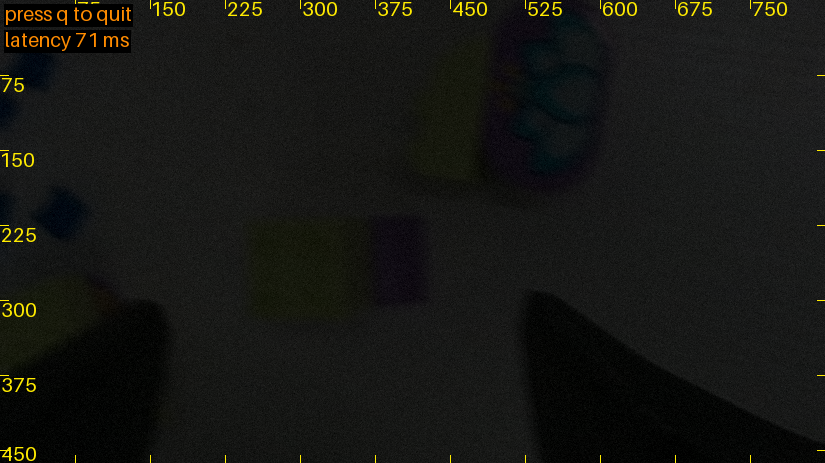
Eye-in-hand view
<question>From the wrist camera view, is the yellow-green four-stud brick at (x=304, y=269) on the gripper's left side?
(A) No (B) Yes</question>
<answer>(B) Yes</answer>
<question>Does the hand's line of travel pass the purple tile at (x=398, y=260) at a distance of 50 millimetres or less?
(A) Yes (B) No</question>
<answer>(B) No</answer>
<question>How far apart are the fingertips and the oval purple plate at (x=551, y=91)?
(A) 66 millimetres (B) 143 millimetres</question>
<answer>(B) 143 millimetres</answer>
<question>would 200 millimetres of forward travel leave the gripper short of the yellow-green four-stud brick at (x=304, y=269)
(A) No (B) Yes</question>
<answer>(A) No</answer>
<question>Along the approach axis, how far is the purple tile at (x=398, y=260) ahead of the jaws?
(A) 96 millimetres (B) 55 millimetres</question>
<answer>(A) 96 millimetres</answer>
